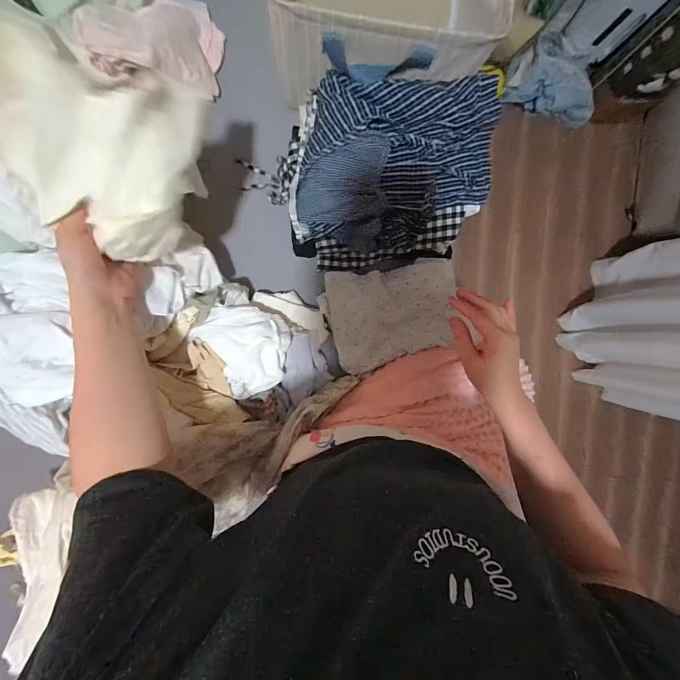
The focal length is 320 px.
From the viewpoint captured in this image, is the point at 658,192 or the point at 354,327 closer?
the point at 354,327

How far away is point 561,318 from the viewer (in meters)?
1.147

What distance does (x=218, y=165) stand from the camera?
1.806ft

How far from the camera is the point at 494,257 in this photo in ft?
3.643

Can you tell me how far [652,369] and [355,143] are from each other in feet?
4.013

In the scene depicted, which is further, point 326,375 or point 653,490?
point 653,490

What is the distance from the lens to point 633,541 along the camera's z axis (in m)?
1.148

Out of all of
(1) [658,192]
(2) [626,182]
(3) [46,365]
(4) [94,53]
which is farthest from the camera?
(2) [626,182]

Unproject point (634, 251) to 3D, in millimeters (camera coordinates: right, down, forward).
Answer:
(963, -291, 1038)

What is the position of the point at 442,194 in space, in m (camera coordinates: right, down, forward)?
(0.154, -0.218, 0.477)

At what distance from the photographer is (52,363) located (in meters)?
0.373

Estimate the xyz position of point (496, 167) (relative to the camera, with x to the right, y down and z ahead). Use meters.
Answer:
(0.590, -0.651, 1.199)

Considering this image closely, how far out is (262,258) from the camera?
569mm

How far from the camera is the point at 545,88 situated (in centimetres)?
104.8

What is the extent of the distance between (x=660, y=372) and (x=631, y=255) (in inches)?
15.45

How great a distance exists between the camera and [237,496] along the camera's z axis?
505 millimetres

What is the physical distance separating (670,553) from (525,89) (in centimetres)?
171.5

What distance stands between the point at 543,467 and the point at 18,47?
0.641 metres

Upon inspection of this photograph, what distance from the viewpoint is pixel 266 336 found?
48.0 centimetres

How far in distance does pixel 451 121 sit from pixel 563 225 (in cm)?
94.9

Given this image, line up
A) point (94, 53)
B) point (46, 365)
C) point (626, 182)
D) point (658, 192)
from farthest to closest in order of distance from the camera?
point (626, 182)
point (658, 192)
point (94, 53)
point (46, 365)

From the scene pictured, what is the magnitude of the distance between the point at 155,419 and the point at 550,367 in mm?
1279

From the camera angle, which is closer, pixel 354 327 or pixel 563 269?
pixel 354 327
